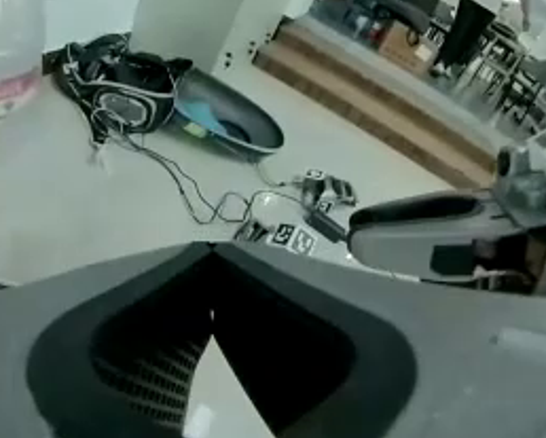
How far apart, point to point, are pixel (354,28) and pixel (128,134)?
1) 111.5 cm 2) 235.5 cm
2)
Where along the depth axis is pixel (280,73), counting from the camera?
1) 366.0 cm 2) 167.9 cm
2)
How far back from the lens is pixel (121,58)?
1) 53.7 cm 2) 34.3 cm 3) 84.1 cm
3)
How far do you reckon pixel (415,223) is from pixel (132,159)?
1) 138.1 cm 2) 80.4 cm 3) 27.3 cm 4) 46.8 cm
2)
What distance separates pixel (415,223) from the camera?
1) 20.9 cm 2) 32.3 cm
1)
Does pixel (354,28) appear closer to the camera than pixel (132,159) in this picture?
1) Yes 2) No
2)
